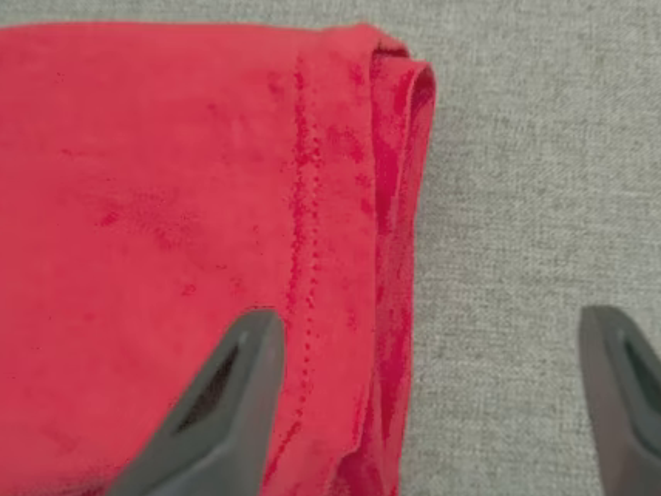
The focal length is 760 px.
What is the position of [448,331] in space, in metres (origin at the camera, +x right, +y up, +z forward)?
(0.025, -0.018, 0.161)

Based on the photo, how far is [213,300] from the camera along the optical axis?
0.150 m

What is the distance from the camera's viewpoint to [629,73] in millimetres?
188

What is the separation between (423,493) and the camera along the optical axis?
0.147 meters

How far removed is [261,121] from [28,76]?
0.178 feet

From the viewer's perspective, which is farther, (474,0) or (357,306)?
(474,0)

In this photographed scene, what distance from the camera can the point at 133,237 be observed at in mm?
157

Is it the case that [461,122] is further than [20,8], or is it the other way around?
[20,8]

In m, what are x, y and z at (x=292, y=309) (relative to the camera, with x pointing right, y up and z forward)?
(-0.007, -0.012, 0.144)

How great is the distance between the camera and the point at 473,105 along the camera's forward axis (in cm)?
18.7

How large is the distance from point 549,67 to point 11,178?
128mm

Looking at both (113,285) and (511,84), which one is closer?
(113,285)

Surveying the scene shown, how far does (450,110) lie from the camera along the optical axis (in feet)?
0.612

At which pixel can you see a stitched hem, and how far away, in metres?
(301, 227), 0.150 metres

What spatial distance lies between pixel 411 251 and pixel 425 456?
4.3cm

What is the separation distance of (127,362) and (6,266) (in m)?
0.033

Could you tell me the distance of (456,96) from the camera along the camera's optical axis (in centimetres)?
18.8

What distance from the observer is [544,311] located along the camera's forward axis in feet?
0.530
